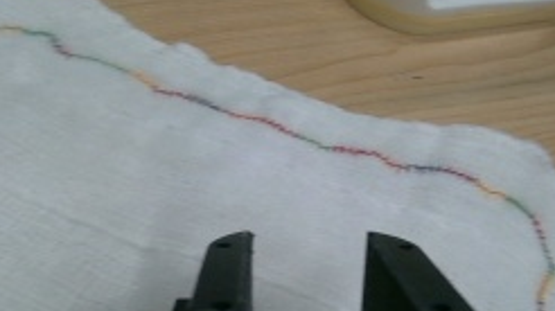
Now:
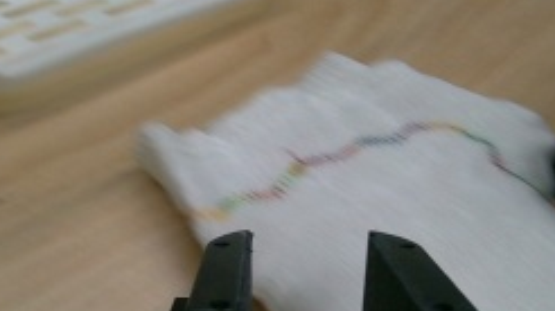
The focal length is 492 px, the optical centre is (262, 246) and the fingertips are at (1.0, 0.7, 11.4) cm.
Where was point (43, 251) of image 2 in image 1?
[448, 110]
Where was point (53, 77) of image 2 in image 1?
[447, 18]
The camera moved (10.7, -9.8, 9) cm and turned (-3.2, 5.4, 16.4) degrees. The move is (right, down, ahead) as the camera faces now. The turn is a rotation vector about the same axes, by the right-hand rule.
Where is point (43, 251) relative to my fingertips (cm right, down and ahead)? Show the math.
Match in image 1: (448, 110)
Lens distortion: small
With the camera's turn undone = (448, 110) rotated by (3.2, -5.4, -16.4) degrees = (351, 44)
Parallax in x = 351 - 43 = 308 px
Pixels from centre = 351 - 262 = 89 px
Depth = (focal length × move right - pixels from centre × move ahead) / parallax = (492 × 10.7 - 89 × 9) / 308 = (5264.4 - 801) / 308 = 4463.4 / 308 = 14.5 cm
Right of the camera = (x - centre x) × depth / focal length = (43 - 262) × 14.5 / 492 = -6.5 cm
Down from the camera = (y - centre y) × depth / focal length = (251 - 246) × 14.5 / 492 = 0.1 cm
From the fingertips = (right, down, depth) - fingertips = (-6.5, 0.1, 14.5) - (1.0, 0.7, 11.4) = (-7.5, -0.6, 3.1) cm
Would the fingertips close on that exact spot? no
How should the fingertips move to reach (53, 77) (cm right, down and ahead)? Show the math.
Match in image 1: (447, 18)
Lens distortion: small
With the camera's turn undone = (447, 18) rotated by (3.2, -5.4, -16.4) degrees = (326, -47)
Parallax in x = 326 - 53 = 273 px
Pixels from centre = 326 - 262 = 64 px
Depth = (focal length × move right - pixels from centre × move ahead) / parallax = (492 × 10.7 - 64 × 9) / 273 = (5264.4 - 576) / 273 = 4688.4 / 273 = 17.2 cm
Right of the camera = (x - centre x) × depth / focal length = (53 - 262) × 17.2 / 492 = -7.3 cm
Down from the camera = (y - centre y) × depth / focal length = (77 - 246) × 17.2 / 492 = -5.9 cm
From the fingertips = (right, down, depth) - fingertips = (-7.3, -5.9, 17.2) - (1.0, 0.7, 11.4) = (-8.3, -6.6, 5.8) cm
Would the fingertips close on that exact spot? no
